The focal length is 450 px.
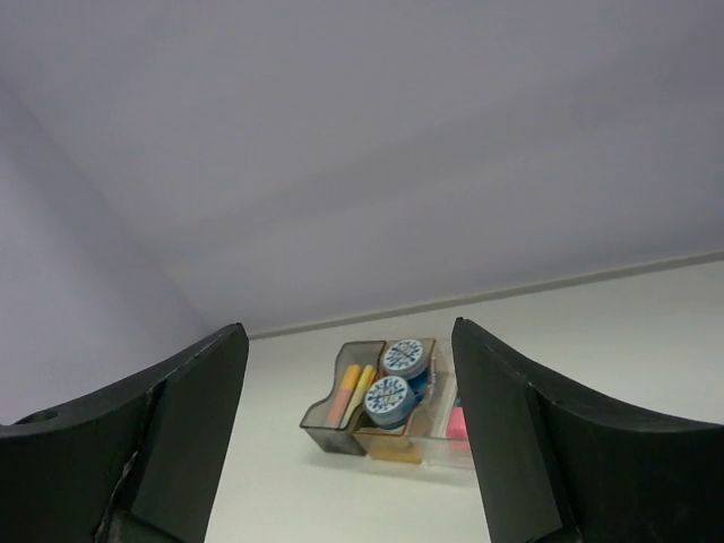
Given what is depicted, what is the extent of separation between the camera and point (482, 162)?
2.118ft

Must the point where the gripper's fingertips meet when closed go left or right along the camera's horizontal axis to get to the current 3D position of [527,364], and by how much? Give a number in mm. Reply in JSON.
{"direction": "right", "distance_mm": 43}

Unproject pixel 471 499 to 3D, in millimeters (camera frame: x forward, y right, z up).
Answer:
(477, 115, -242)

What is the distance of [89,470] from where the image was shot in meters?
0.066

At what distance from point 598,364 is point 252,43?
635mm

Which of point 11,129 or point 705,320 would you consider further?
point 11,129

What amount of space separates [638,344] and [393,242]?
1.301 ft

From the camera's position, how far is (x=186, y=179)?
82.8cm

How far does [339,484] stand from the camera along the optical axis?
0.568 meters

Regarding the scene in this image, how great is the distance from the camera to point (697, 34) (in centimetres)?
48.7

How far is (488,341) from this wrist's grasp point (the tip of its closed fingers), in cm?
4.7

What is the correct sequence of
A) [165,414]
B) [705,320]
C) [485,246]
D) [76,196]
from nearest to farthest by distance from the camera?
[165,414], [705,320], [485,246], [76,196]

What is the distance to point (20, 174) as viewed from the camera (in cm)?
78.4

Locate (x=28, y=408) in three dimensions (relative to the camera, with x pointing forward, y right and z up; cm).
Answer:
(73.2, -55.5, -22.2)

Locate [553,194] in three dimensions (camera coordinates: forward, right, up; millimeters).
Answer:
(643, 274, 117)

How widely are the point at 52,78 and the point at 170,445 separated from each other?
3.049 ft

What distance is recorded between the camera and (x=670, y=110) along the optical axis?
21.14 inches

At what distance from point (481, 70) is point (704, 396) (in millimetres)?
453

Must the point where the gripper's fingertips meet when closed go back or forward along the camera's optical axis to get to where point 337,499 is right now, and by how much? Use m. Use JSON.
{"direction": "forward", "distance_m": 0.403}

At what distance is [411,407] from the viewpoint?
54.6 cm

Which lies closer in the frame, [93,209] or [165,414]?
[165,414]

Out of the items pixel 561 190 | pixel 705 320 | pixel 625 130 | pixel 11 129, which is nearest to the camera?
pixel 705 320

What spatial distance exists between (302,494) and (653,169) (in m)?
0.628

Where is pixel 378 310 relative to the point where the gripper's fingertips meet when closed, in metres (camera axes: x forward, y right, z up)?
(0.716, 0.032, -0.050)

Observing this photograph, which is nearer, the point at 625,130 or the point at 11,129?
the point at 625,130

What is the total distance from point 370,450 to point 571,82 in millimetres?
530

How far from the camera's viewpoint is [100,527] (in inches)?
2.77
